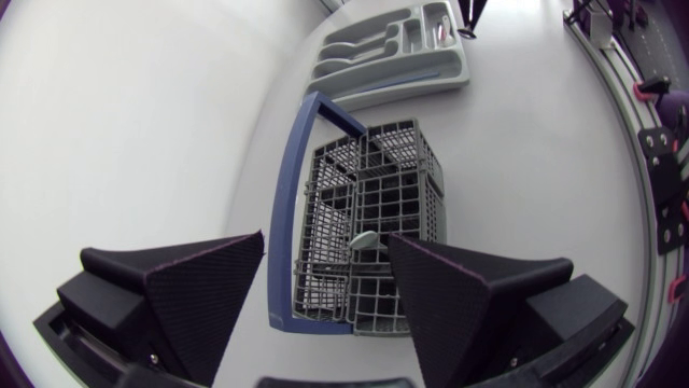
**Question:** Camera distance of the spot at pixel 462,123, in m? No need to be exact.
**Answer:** about 0.34 m

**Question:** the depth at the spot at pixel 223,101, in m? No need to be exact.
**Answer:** about 0.68 m

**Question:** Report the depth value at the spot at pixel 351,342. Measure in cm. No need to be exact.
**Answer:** about 30 cm

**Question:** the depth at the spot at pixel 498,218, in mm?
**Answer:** about 256 mm

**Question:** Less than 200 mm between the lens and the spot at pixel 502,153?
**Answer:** no

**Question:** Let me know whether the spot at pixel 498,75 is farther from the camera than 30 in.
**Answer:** no

